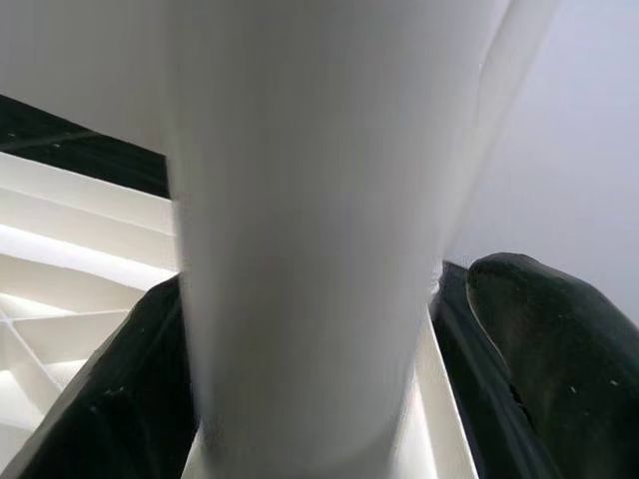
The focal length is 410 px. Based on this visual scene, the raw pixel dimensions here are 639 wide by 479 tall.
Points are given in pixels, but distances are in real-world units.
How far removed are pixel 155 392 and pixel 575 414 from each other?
0.066 m

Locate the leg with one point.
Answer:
(311, 250)

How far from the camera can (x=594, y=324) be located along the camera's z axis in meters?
0.062

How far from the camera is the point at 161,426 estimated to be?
6.5 centimetres

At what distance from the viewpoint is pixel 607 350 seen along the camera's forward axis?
5.9cm

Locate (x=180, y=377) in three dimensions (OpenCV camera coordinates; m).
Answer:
(-0.023, 0.023, 0.066)

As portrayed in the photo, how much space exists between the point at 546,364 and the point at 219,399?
57 mm

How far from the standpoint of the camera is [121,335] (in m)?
0.066

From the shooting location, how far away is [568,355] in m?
0.066

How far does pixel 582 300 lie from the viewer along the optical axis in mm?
65

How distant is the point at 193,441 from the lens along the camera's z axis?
0.068 metres

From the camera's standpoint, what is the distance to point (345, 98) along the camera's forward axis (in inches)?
2.54

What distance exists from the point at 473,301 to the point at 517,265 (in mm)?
20

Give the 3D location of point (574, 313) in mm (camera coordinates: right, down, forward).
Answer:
(41, 13, 66)
